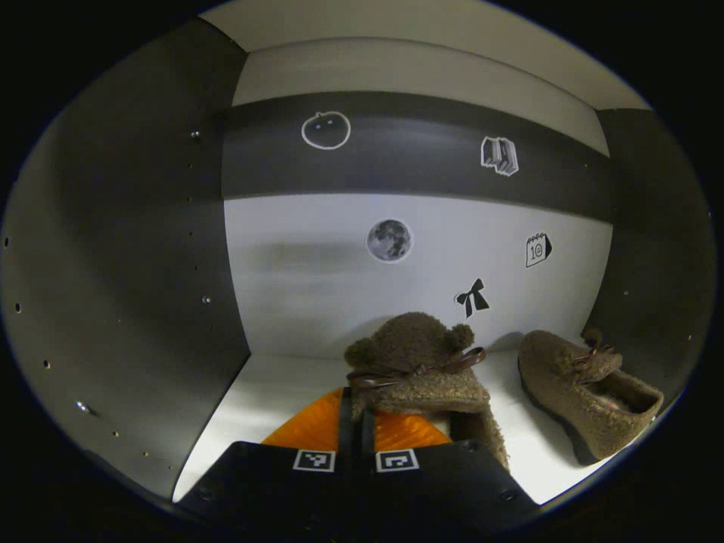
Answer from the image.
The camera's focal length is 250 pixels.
camera depth of the point at 376,299 ... 22 centimeters
farther object (the point at 489,369 | the point at 275,154) ... The point at 489,369
the point at 173,303 range from camera ... 13 centimeters
estimated depth of the point at 320,246 ... 21 centimeters
the point at 279,127 distance from viewpoint ... 17 centimeters
measured depth of the point at 486,262 ... 21 centimeters
